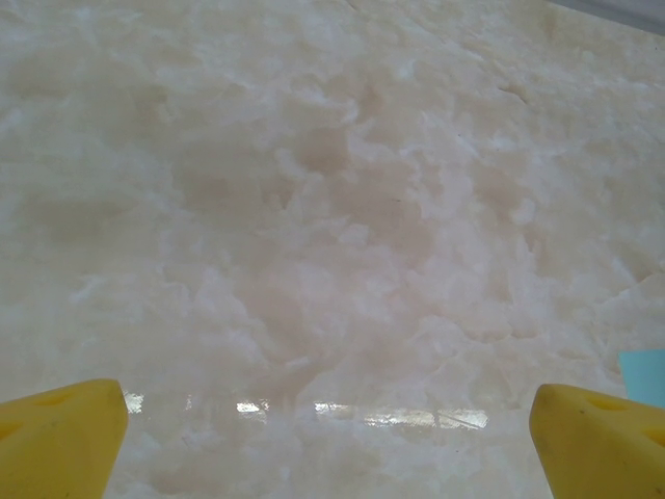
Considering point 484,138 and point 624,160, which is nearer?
point 484,138

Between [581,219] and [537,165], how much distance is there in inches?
2.07

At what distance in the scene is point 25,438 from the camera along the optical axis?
0.07 m

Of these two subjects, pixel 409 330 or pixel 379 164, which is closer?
pixel 409 330

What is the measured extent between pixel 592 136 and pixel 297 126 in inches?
9.90

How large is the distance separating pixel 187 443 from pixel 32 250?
128 mm

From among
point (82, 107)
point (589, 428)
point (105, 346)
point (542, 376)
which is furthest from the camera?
point (542, 376)

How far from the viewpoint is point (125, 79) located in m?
0.25

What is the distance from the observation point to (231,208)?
242 mm

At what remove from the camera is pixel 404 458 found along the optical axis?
0.23 meters

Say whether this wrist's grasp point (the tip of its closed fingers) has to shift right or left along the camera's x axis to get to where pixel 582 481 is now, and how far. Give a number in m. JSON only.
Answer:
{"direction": "right", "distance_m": 0.048}

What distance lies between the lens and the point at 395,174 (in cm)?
27.8

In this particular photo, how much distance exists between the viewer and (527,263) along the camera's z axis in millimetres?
285

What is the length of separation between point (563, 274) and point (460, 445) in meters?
0.14

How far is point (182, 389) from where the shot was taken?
209mm

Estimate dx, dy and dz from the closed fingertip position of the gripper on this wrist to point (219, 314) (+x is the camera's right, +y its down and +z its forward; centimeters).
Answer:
(-5.9, -0.1, 13.0)

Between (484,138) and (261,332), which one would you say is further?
(484,138)

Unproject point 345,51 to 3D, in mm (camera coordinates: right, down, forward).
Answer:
(14, -147, 297)

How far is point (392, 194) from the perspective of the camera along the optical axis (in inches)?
10.73

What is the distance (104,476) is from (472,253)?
24.3 cm

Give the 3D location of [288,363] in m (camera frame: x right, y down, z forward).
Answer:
(-0.021, 0.061, 0.226)

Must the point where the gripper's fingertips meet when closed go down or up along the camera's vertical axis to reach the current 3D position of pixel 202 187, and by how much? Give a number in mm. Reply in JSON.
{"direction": "up", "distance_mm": 73}

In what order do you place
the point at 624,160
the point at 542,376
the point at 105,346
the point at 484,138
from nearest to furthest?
1. the point at 105,346
2. the point at 542,376
3. the point at 484,138
4. the point at 624,160

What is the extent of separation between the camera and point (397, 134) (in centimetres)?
28.7

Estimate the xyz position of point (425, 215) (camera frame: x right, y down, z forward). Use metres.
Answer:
(0.067, -0.025, 0.274)

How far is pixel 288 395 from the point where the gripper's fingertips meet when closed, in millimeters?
136
